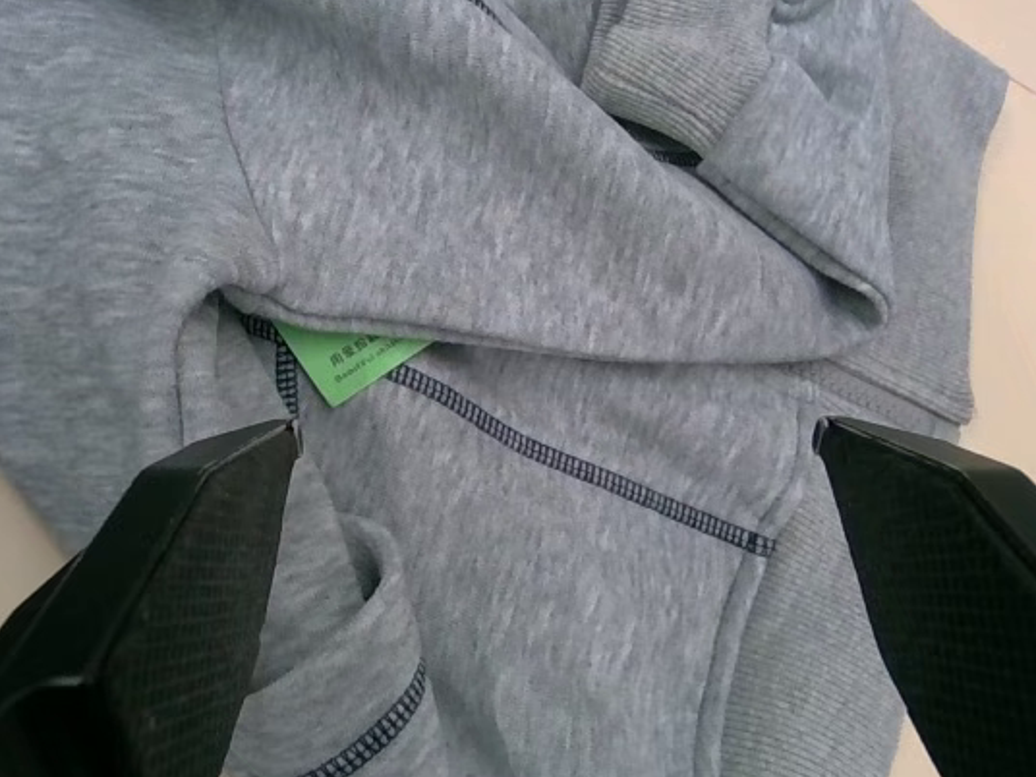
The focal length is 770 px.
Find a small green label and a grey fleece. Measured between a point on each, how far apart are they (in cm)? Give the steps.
Small green label: pixel (341, 366), depth: about 19.3 cm
Grey fleece: pixel (569, 617), depth: about 19.1 cm
Offset across the image: about 8.5 cm
Depth offset = 19.3 - 19.1 = 0.2 cm
Straight-line distance = sqrt(offset across the image^2 + depth offset^2) = sqrt(8.5^2 + 0.2^2) = 8.5 cm
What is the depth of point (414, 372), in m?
0.200
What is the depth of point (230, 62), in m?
0.197
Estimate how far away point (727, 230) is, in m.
0.206
